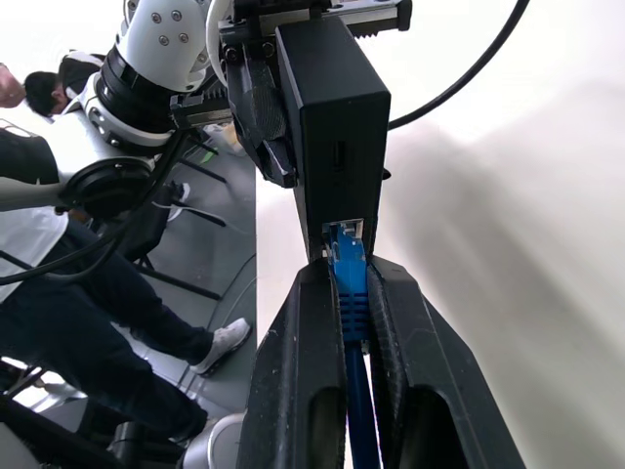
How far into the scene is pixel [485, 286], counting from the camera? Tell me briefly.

Measured from the camera, pixel [485, 286] is 20.3 centimeters away.

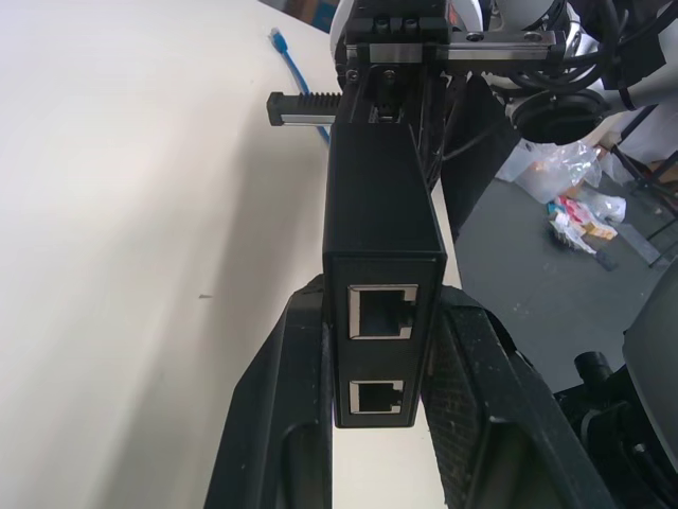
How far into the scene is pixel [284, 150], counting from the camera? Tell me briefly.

Measured from the camera, pixel [284, 150] is 33.1 centimeters away.

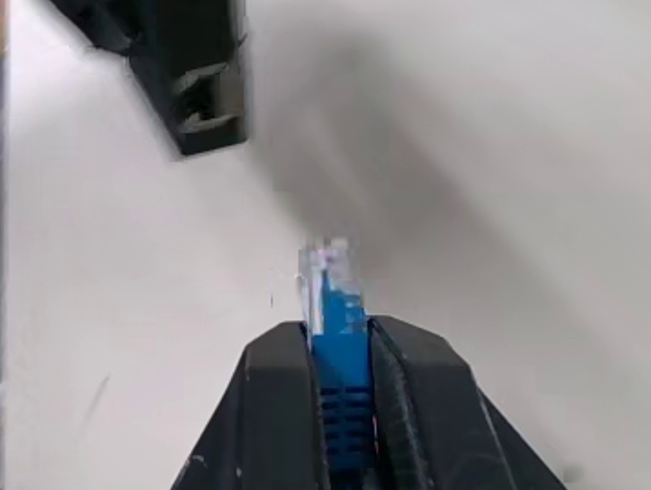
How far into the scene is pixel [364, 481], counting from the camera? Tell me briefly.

Measured from the camera, pixel [364, 481] is 8.1 centimeters away.

